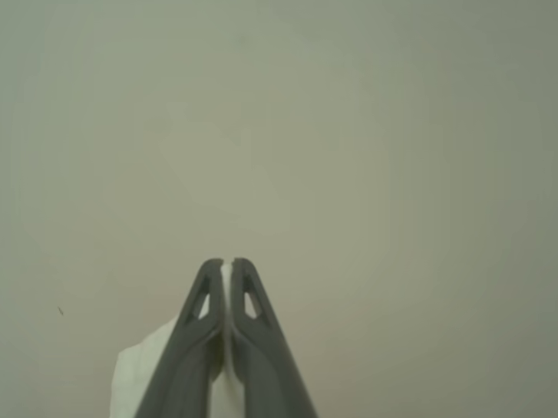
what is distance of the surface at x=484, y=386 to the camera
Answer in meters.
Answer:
0.313 metres.
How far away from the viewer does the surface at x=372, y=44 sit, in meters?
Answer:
0.291 metres.
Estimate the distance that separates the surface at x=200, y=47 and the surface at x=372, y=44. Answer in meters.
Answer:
0.132 metres.
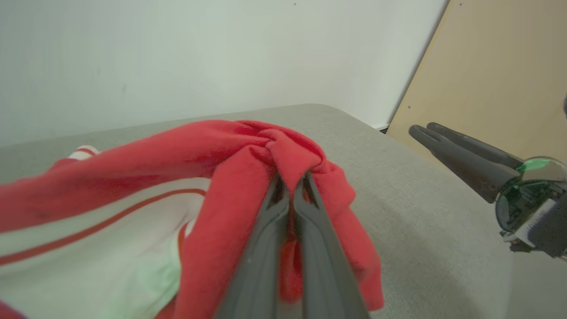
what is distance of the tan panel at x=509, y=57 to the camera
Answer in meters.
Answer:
0.710 metres.
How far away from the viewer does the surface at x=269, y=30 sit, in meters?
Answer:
0.538 metres.
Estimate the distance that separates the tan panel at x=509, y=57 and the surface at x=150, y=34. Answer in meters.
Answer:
1.023 metres.
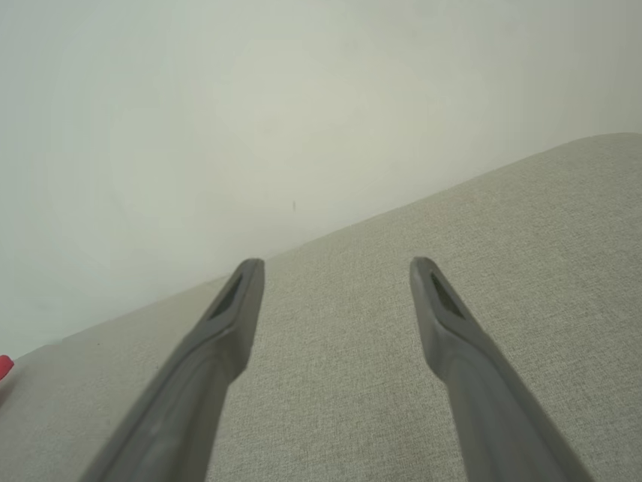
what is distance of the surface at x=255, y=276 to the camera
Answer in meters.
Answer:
0.099 metres.
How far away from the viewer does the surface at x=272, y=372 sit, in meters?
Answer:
0.291 metres.
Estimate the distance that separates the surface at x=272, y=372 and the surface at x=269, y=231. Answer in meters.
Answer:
0.359 metres.
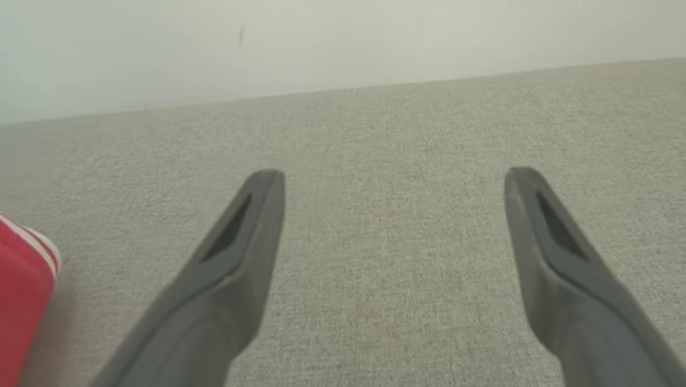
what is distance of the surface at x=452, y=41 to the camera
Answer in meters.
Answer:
0.521 metres.
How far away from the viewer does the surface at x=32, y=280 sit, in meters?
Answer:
0.235 metres.
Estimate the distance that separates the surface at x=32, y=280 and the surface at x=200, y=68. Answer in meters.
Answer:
0.355 metres.
